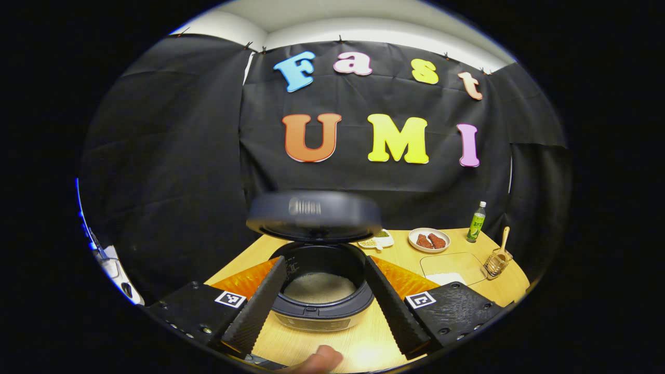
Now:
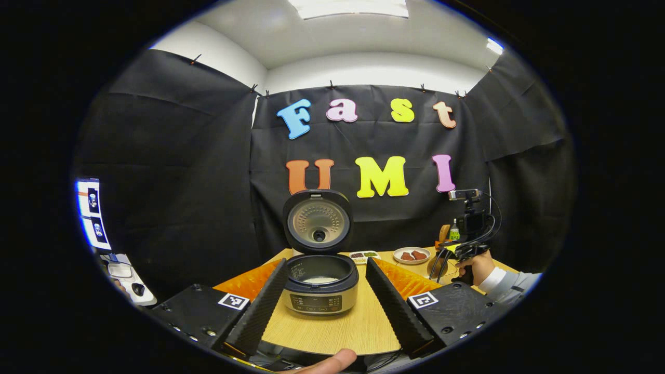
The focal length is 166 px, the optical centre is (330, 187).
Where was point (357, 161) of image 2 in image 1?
[370, 118]
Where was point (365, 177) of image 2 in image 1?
[379, 138]
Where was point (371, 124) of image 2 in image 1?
[388, 80]
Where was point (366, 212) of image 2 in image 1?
[377, 179]
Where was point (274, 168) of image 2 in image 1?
[268, 124]
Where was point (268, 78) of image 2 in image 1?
[267, 39]
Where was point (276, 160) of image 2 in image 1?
[271, 115]
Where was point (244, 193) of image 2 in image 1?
[233, 156]
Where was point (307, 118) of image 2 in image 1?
[310, 70]
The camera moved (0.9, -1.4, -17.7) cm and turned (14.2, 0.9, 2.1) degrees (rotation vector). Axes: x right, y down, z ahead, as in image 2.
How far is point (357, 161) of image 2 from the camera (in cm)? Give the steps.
Match in image 1: (370, 118)
Lens distortion: too large to triangulate
Depth by eye ≈ 99.8 cm
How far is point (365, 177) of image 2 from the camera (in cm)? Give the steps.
Match in image 1: (379, 138)
Lens distortion: too large to triangulate
Depth by eye ≈ 98.2 cm
